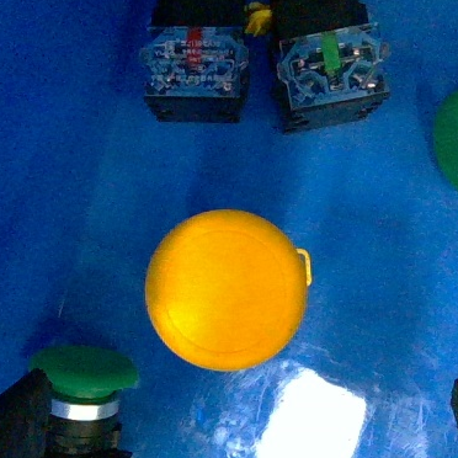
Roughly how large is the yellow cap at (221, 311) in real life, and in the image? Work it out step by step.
True size ≈ 3.4 cm
Endpoints: (210, 368), (242, 211)
Size in the image = √((242 − 210)² + (368 − 211)²) = 160 px
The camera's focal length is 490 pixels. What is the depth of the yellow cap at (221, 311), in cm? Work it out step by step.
Distance from the camera = focal length × true size / size in the image = 490 × 3.4 / 160 = 10.4 cm
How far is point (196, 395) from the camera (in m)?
0.181
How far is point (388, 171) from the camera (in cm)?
18.2
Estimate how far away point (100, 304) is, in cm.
18.3
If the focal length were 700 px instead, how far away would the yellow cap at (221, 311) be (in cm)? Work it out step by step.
Distance from the camera = focal length × true size / size in the image = 700 × 3.4 / 160 = 14.9 cm
